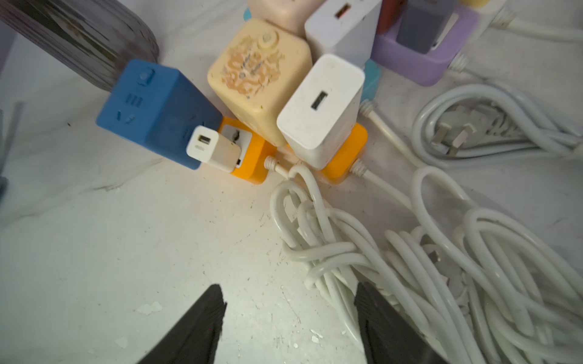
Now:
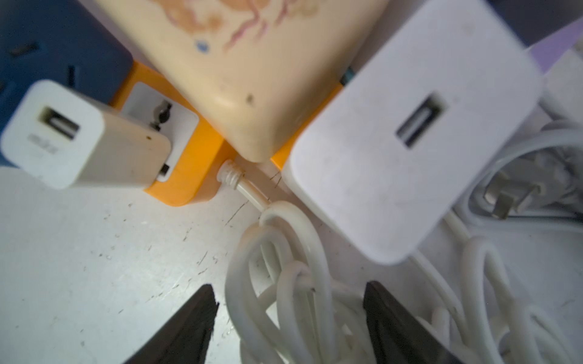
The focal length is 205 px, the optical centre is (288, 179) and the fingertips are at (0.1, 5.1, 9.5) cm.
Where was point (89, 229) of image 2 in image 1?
[204, 208]
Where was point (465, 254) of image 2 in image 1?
[413, 176]
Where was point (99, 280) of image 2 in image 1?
[210, 235]
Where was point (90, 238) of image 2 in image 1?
[205, 213]
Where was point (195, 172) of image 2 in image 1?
[252, 161]
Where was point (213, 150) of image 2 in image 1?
[260, 148]
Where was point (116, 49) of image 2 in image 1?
[217, 112]
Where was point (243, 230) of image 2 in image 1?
[277, 186]
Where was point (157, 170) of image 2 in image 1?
[235, 161]
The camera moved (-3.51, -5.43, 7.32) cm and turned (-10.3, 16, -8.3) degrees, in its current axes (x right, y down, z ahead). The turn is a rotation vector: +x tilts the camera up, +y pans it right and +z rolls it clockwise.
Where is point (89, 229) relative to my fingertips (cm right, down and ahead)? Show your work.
In image 1: (204, 208)
Lens distortion: small
With the camera's turn undone = (204, 208) rotated by (10.3, -16, 8.3) degrees = (126, 153)
Disparity in y = 153 - 229 = -76 px
Pixels from centre = 153 - 179 = -26 px
Depth = (focal length * move down - pixels from centre * move ahead) / disparity = (205 * (-5.43) - (-26) * 7.32) / (-76) = (-1113.15 - (-190.32)) / (-76) = -922.83 / (-76) = 12.1 cm
Right of the camera ~ -11.8 cm
Down from the camera ~ 2.8 cm
From the fingertips = (right, down, depth) - fingertips = (-11.8, 2.8, 12.1) - (0.1, 5.1, 9.5) = (-11.9, -2.3, 2.6) cm
Between the fingers? no
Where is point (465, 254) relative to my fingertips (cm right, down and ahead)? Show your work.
In image 1: (413, 176)
Lens distortion: small
With the camera's turn undone = (413, 176) rotated by (10.3, -16, 8.3) degrees = (347, 154)
Disparity in x = 347 - 465 = -118 px
Pixels from centre = 347 - 288 = 59 px
Depth = (focal length * move right - pixels from centre * move ahead) / disparity = (205 * (-3.51) - 59 * 7.32) / (-118) = (-719.55 - 431.88) / (-118) = -1151.43 / (-118) = 9.8 cm
Right of the camera ~ 8.5 cm
Down from the camera ~ 3.4 cm
From the fingertips = (right, down, depth) - fingertips = (8.5, 3.4, 9.8) - (0.1, 5.1, 9.5) = (8.4, -1.7, 0.3) cm
Between the fingers? no
